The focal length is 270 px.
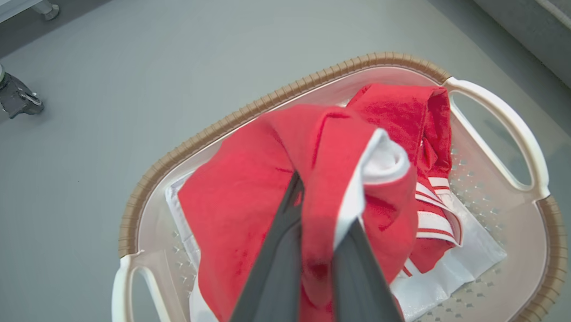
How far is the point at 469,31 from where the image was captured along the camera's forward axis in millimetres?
392

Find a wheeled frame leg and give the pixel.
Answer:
[14, 93]

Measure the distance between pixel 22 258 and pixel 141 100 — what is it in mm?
265

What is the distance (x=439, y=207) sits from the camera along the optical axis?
0.22m

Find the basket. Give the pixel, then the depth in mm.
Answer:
(481,189), 222 mm

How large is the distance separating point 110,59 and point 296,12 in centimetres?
31.5

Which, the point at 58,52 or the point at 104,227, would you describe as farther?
the point at 58,52

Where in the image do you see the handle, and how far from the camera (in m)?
(503, 118), 0.176 m

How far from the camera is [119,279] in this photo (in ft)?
0.59

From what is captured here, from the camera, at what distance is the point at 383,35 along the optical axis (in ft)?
1.33

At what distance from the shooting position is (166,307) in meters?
0.20

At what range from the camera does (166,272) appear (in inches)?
8.59

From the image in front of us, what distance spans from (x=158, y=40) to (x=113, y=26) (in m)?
0.10

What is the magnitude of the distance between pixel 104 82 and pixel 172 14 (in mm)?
159

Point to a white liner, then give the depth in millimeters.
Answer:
(448, 267), 230 millimeters

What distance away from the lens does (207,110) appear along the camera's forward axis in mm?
396

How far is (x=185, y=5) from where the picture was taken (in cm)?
46.3

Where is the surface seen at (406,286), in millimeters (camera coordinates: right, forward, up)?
(113, 236, -117)

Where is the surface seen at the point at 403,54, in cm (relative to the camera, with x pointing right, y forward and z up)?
(10.2, 21.7, 9.2)

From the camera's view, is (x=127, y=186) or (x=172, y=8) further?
(x=172, y=8)

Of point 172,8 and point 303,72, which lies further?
point 172,8
